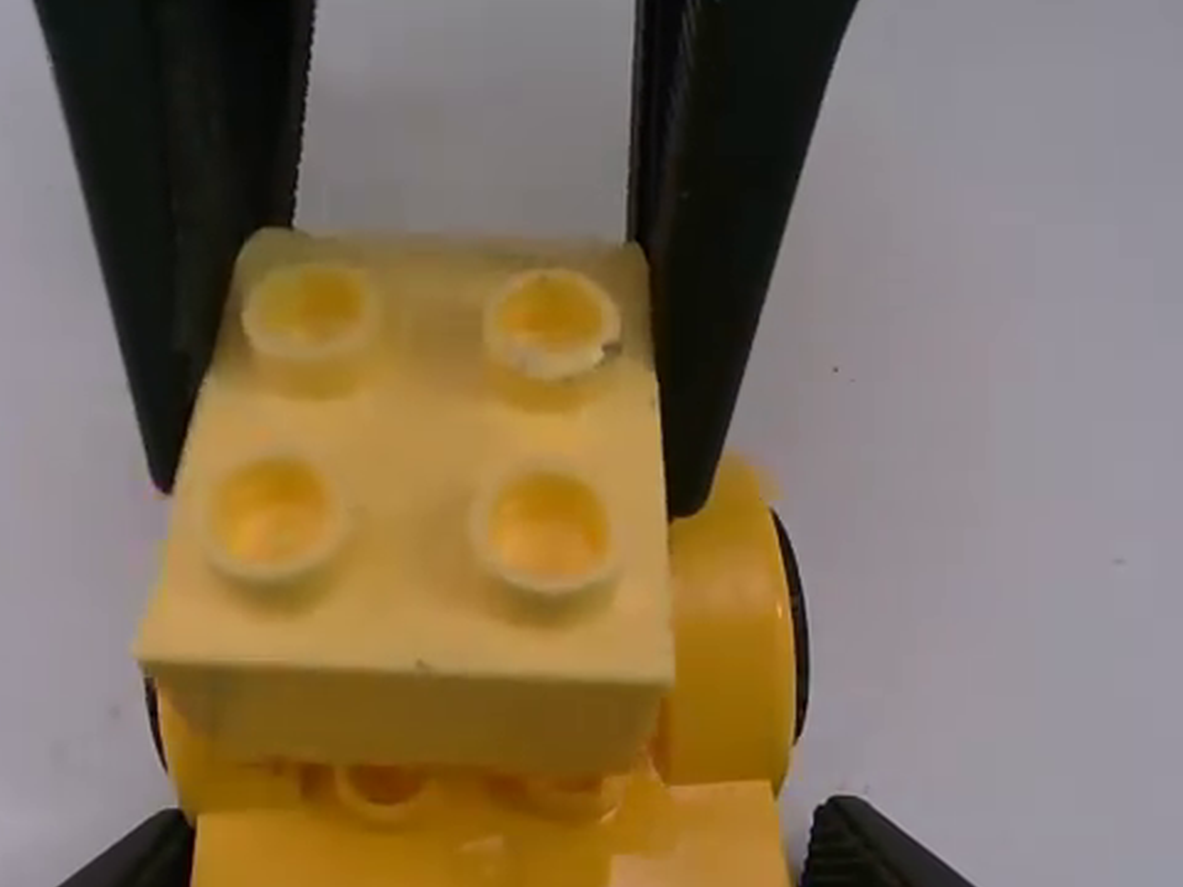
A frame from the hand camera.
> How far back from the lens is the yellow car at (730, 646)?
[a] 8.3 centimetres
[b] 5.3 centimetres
a
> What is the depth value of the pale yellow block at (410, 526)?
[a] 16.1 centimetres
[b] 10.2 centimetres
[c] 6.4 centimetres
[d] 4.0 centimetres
c
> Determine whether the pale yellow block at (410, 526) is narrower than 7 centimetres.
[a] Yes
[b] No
a
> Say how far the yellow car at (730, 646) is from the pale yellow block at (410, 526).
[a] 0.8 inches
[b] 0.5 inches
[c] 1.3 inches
c
